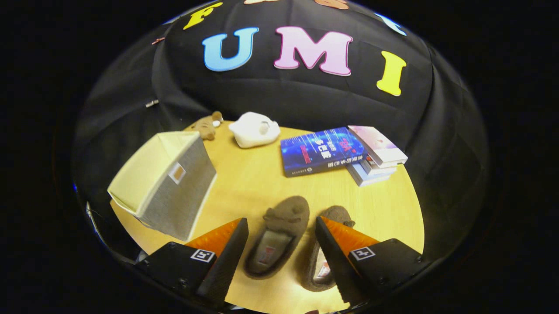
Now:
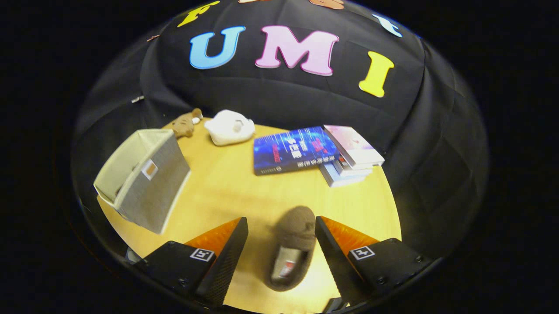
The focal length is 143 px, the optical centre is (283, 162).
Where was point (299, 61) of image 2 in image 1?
[317, 62]
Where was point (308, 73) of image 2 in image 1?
[328, 73]
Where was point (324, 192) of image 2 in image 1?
[354, 191]
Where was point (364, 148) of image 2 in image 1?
[388, 147]
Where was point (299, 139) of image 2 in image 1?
[326, 140]
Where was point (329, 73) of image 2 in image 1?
[347, 73]
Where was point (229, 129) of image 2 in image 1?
[255, 131]
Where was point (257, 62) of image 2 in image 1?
[276, 63]
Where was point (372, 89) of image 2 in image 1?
[389, 88]
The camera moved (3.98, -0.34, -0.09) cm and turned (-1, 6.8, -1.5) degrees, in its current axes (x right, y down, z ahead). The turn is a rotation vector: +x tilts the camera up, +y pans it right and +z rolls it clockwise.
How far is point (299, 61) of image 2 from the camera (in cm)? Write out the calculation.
In image 1: (317, 62)
Lens distortion: too large to triangulate
Depth ~ 48.7 cm
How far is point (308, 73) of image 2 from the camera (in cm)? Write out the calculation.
In image 1: (328, 73)
Lens distortion: too large to triangulate
Depth ~ 52.8 cm
